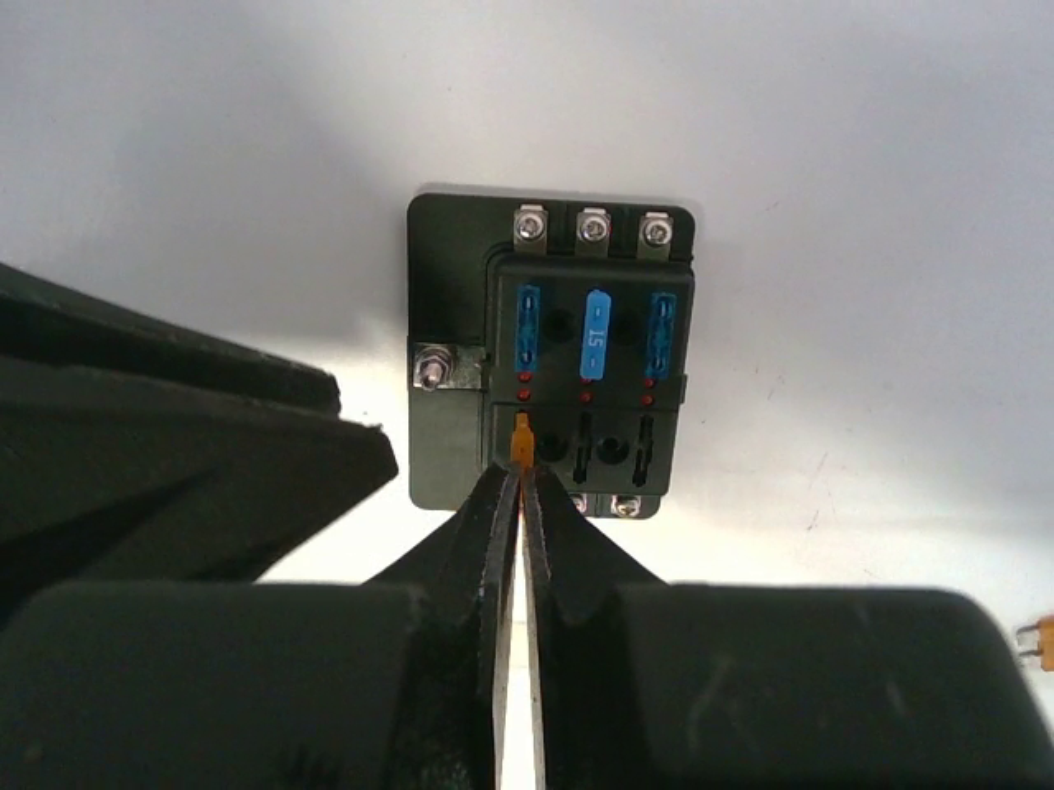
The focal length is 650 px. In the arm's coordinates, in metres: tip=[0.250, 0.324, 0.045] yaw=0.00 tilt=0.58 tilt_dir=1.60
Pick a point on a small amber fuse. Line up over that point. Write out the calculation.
Small amber fuse: at (524, 451)
Where the gripper would land: (511, 449)
Offset right in the picture ≈ 0.004 m
Offset up in the picture ≈ 0.001 m
Picture right, in the arm's axes = (cos(yaw), sin(yaw)) = (cos(0.00), sin(0.00)) = (1.000, 0.000)
Picture up, in the arm's axes = (-sin(yaw), cos(yaw)) = (0.000, 1.000)
Move = offset right * picture right + offset up * picture up = 0.004 * (1.000, 0.000) + 0.001 * (0.000, 1.000) = (0.004, 0.001) m
Goal = tip + move = (0.250, 0.324) + (0.004, 0.001) = (0.254, 0.325) m
Distance to move = sqrt(0.004^2 + 0.001^2) = 0.004 m
Already lined up (within 0.02 m)? 0.004 < 0.02, so yes
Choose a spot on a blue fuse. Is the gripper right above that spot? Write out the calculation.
Blue fuse: at (598, 303)
Where the gripper would land: (511, 449)
Offset right in the picture ≈ 0.021 m
Offset up in the picture ≈ 0.038 m
Picture right, in the arm's axes = (cos(yaw), sin(yaw)) = (cos(0.00), sin(0.00)) = (1.000, 0.000)
Picture up, in the arm's axes = (-sin(yaw), cos(yaw)) = (0.000, 1.000)
Move = offset right * picture right + offset up * picture up = 0.021 * (1.000, 0.000) + 0.038 * (0.000, 1.000) = (0.021, 0.038) m
Goal = tip + move = (0.250, 0.324) + (0.021, 0.038) = (0.271, 0.362) m
Distance to move = sqrt(0.021^2 + 0.038^2) = 0.043 m
Lined up (within 0.02 m)? 0.043 >= 0.02, so no
